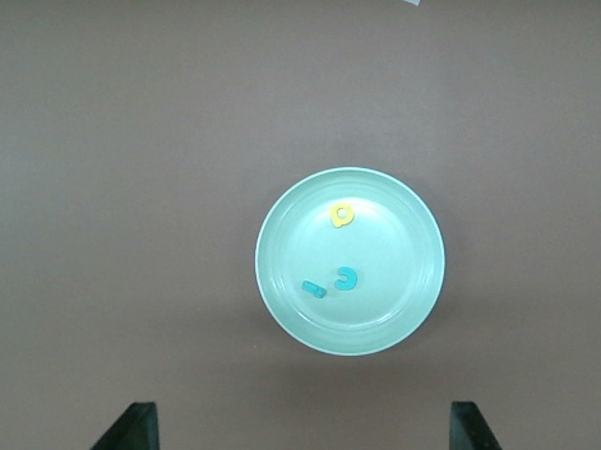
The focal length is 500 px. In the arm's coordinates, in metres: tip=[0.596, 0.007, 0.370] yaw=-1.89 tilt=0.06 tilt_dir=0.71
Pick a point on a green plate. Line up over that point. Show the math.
Green plate: pixel (348, 245)
Going straight down, the gripper lands at: (345, 263)
Offset right in the image: about 0.004 m
Offset up in the image: about 0.019 m
Image right, in the arm's axes = (cos(yaw), sin(yaw)) = (cos(-1.89), sin(-1.89)) = (-0.314, -0.949)
Image up, in the arm's axes = (-sin(yaw), cos(yaw)) = (0.949, -0.314)
Move = offset right * image right + offset up * image up = 0.004 * (-0.314, -0.949) + 0.019 * (0.949, -0.314) = (0.017, -0.010) m
Target = tip + move = (0.596, 0.007) + (0.017, -0.010) = (0.613, -0.003) m
Length of the move = sqrt(0.017^2 + (-0.010)^2) = 0.01972 m
Lined up to begin with (within 0.02 m)? 0.01972 < 0.02, so yes
